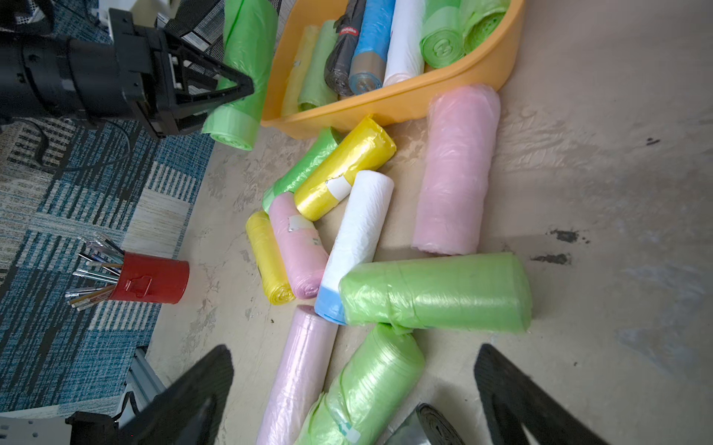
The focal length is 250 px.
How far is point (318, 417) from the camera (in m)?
0.21
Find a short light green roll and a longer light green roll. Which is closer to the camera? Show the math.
Short light green roll: at (328, 141), depth ≈ 32.0 cm
Longer light green roll: at (350, 414), depth ≈ 19.3 cm
Compare the depths: 19.3 < 32.0
Answer: longer light green roll
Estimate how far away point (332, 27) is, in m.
0.36
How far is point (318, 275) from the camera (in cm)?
26.9
